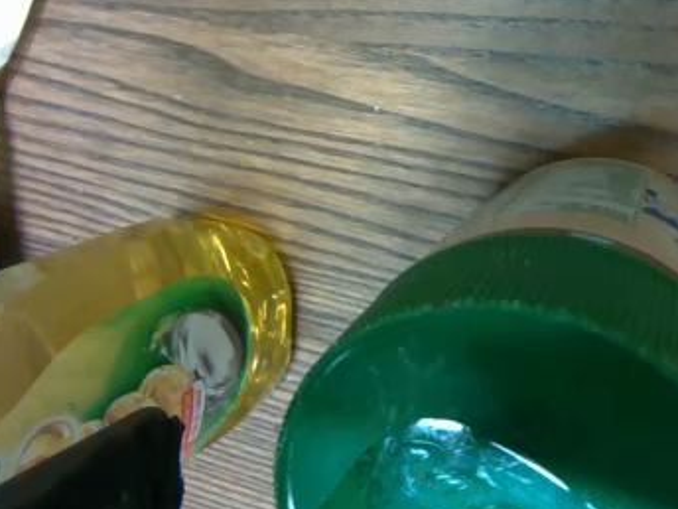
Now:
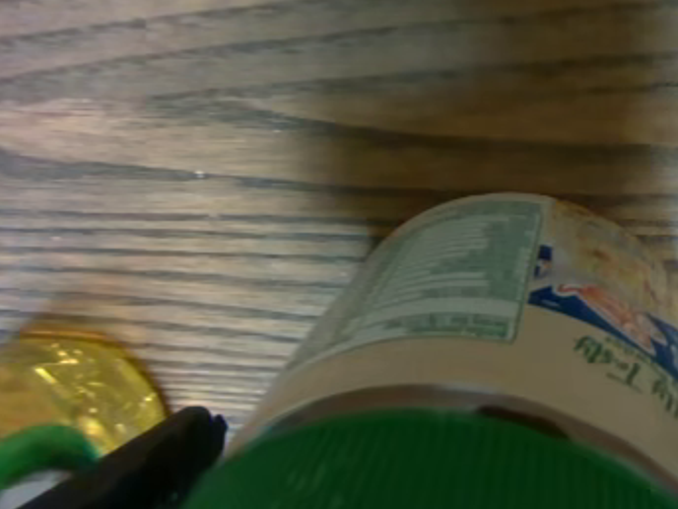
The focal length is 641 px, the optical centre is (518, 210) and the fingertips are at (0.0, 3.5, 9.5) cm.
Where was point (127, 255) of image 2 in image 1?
[300, 165]
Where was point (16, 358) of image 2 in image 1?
[197, 227]
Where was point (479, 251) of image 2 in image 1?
[603, 181]
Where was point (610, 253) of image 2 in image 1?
out of view
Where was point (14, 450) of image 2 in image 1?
[199, 287]
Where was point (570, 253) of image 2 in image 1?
[670, 199]
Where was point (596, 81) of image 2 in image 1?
out of view
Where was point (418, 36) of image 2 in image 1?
[575, 29]
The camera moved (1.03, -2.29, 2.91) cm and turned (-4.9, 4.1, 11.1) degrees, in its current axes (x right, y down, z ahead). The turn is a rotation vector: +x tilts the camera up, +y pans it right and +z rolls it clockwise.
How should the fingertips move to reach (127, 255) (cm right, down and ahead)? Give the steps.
Match in image 1: (300, 165)
Lens distortion: small
Without the rotation = (300, 165) rotated by (4.9, -4.1, -11.1) degrees = (236, 157)
Disparity in x = 236 - 127 = 109 px
Pixels from centre = 236 - 518 = -282 px
Depth = (focal length × move right - pixels from centre × move ahead) / disparity = (641 × 1.03 - (-282) × 2.91) / 109 = (660.23 - (-820.62)) / 109 = 1480.85 / 109 = 13.6 cm
Right of the camera = (x - centre x) × depth / focal length = (127 - 518) × 13.6 / 641 = -8.3 cm
Down from the camera = (y - centre y) × depth / focal length = (255 - 210) × 13.6 / 641 = 1.0 cm
Offset = (right, down, depth) - fingertips = (-8.3, 1.0, 13.6) - (0.0, 3.5, 9.5) = (-8.3, -2.5, 4.1) cm
Would the fingertips close on that exact spot? no
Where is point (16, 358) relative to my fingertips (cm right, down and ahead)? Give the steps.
Match in image 1: (197, 227)
Lens distortion: small
Without the rotation = (197, 227) rotated by (4.9, -4.1, -11.1) degrees = (143, 240)
Disparity in x = 143 - 16 = 127 px
Pixels from centre = 143 - 518 = -375 px
Depth = (focal length × move right - pixels from centre × move ahead) / disparity = (641 × 1.03 - (-375) × 2.91) / 127 = (660.23 - (-1091.25)) / 127 = 1751.48 / 127 = 13.8 cm
Right of the camera ≈ -11.0 cm
Down from the camera ≈ 3.2 cm
Offset = (right, down, depth) - fingertips = (-11.0, 3.2, 13.8) - (0.0, 3.5, 9.5) = (-11.0, -0.3, 4.3) cm
Would the fingertips close on that exact spot? no
